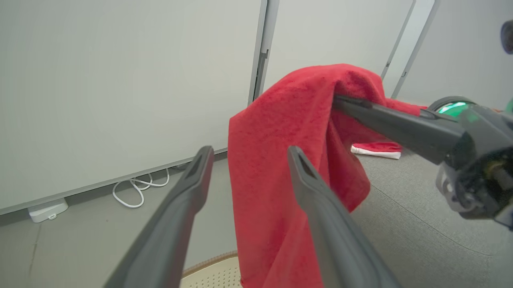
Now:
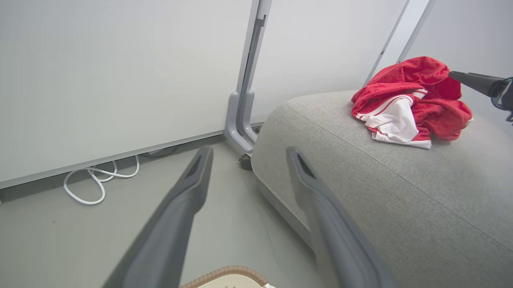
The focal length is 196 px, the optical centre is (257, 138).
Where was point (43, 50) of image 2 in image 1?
[103, 94]
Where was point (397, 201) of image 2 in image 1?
[365, 201]
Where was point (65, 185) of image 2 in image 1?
[113, 192]
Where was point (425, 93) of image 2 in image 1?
hidden
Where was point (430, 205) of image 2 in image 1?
[389, 204]
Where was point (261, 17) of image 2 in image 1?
[264, 51]
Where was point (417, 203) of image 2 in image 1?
[379, 202]
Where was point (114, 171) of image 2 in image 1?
[150, 181]
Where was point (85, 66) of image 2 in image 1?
[131, 103]
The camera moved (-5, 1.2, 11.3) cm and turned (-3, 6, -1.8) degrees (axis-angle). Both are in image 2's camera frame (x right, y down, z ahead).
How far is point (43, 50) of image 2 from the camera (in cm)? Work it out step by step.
In image 1: (103, 94)
Lens distortion: too large to triangulate
Depth ≈ 34.9 cm
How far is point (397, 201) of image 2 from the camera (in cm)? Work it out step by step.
In image 1: (365, 201)
Lens distortion: small
With the camera's turn undone = (365, 201) rotated by (3, -6, 1.8) degrees = (337, 190)
Parallax in x = 337 - 397 = -60 px
Pixels from centre = 337 - 257 = 80 px
Depth = (focal length * move right - pixels from centre * move ahead) / parallax = (196 * (-5) - 80 * 11.3) / (-60) = (-980 - 904) / (-60) = -1884 / (-60) = 31.4 cm
